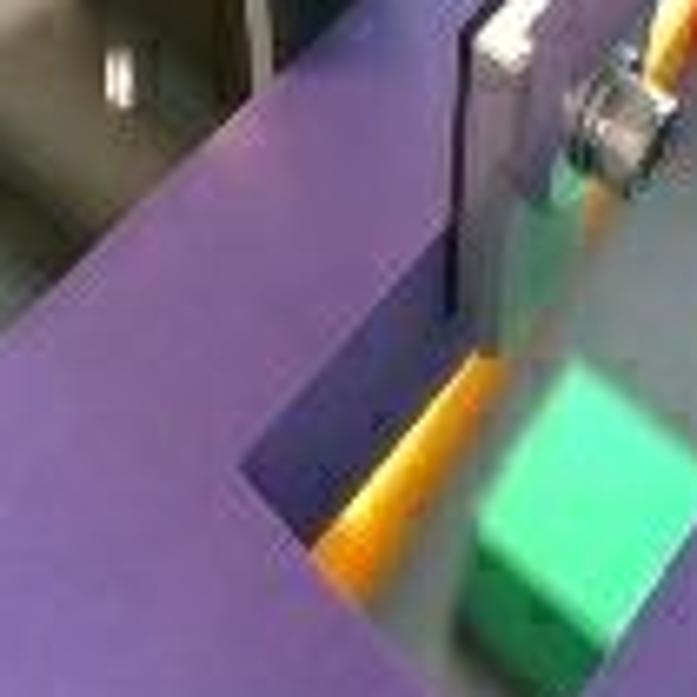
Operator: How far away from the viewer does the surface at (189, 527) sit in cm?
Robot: 12.0
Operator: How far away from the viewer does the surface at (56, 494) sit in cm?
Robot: 12.3
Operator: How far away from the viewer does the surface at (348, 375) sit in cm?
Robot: 13.6
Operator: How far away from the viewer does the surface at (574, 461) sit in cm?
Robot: 24.0
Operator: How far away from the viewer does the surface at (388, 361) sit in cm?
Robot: 14.2
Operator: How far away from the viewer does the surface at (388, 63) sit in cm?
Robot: 15.3
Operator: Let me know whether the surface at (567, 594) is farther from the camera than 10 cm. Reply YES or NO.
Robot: YES.
